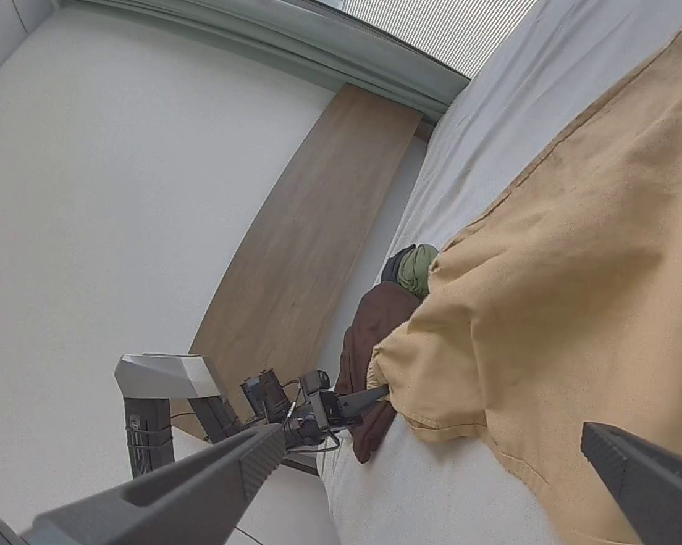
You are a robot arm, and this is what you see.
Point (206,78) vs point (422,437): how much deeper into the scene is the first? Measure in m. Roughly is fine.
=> 1.07
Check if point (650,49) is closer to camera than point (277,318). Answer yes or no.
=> Yes
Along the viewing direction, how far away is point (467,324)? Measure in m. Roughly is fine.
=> 0.24
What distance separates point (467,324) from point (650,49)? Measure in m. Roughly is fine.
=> 0.32
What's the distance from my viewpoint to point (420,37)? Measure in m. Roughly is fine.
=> 1.11
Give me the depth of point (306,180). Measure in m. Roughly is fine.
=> 1.21
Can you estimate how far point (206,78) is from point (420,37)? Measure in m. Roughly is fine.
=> 0.98
